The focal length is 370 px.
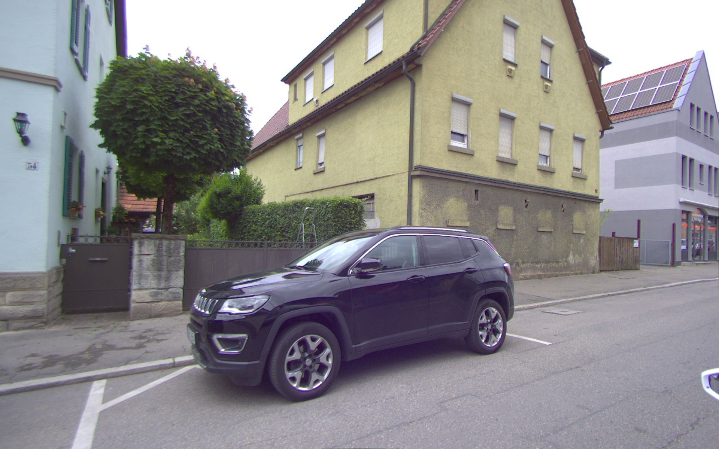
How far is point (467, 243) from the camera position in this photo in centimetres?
507

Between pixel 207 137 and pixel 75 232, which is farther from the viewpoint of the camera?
pixel 75 232

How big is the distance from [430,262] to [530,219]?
9.49 metres

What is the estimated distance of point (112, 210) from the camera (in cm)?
1332

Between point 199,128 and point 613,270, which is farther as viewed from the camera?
point 613,270

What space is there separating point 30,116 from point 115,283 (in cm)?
300

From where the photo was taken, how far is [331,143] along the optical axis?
13.8 meters

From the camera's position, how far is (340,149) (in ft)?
43.3

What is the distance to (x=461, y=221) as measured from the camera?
34.9ft

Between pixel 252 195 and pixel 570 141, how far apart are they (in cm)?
1255

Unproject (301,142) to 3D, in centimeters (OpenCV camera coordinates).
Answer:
(-268, -357, 1617)

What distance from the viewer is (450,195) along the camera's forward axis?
10.4 m

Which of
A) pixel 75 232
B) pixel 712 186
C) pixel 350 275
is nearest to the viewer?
pixel 350 275

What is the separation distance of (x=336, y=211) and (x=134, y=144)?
4.25 m

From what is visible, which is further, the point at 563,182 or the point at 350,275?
the point at 563,182

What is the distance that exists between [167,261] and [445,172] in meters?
7.11

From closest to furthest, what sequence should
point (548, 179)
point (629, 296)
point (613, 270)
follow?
point (629, 296) < point (548, 179) < point (613, 270)

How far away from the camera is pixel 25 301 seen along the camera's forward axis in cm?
554

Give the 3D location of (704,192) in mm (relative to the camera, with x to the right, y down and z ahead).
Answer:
(20770, -1999, 22359)

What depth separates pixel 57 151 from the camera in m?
6.52

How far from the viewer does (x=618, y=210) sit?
71.0 feet

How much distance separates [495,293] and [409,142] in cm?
574

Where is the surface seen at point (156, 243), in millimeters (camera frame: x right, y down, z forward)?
(-3640, 285, 6535)
